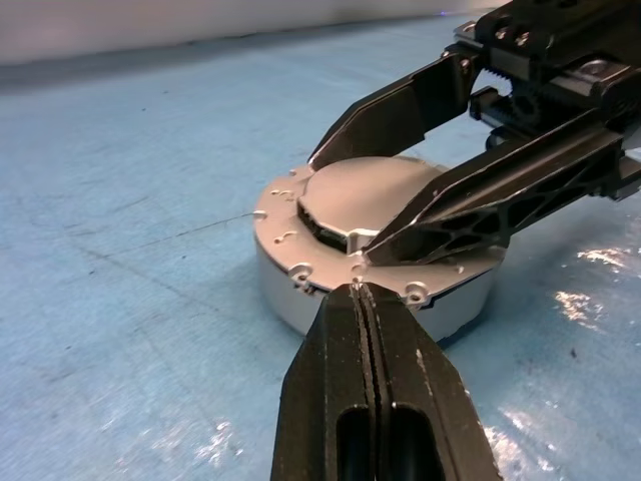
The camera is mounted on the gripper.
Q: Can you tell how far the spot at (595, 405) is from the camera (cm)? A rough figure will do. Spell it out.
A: thirteen centimetres
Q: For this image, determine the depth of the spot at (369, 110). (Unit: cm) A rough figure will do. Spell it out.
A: fifteen centimetres
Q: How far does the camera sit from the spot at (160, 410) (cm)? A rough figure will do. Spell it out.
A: twelve centimetres
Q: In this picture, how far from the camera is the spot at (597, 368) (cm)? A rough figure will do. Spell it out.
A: fourteen centimetres
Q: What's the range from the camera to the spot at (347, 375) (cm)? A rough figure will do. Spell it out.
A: seven centimetres
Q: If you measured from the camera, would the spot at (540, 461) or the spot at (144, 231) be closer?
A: the spot at (540, 461)
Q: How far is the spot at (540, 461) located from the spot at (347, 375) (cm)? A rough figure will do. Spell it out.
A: nine centimetres
